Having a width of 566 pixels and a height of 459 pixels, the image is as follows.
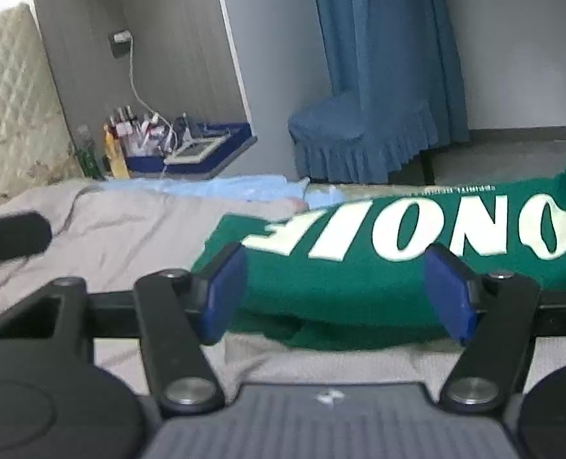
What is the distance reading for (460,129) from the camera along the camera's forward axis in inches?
83.36

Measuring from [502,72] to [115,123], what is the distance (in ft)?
5.619

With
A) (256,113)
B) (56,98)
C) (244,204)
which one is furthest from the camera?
(256,113)

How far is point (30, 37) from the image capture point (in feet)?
4.104

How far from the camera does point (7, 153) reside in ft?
4.044

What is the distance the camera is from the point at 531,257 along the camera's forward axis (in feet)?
1.308

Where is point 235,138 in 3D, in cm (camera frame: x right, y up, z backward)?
(-15.9, 29.4, -154.1)

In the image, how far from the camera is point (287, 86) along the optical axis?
184.2 cm

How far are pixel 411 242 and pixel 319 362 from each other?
0.151 metres

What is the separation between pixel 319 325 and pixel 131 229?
1.831 ft

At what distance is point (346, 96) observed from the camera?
6.571ft

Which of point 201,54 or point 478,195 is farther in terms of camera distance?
point 201,54

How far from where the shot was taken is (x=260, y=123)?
1682 mm

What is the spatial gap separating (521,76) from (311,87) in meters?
0.998

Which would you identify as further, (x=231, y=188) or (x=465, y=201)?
(x=231, y=188)

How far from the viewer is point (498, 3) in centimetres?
180.0

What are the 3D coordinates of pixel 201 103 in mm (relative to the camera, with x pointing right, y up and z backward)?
(-301, 450, -1685)

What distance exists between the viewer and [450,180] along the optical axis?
191.4 centimetres

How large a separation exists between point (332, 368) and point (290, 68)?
5.247ft

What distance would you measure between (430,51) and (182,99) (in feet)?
3.173

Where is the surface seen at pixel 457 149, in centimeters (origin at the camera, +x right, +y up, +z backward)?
(83.2, 37.0, -215.1)

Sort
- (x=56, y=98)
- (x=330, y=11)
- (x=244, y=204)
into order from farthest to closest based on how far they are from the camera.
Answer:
(x=330, y=11) > (x=56, y=98) > (x=244, y=204)
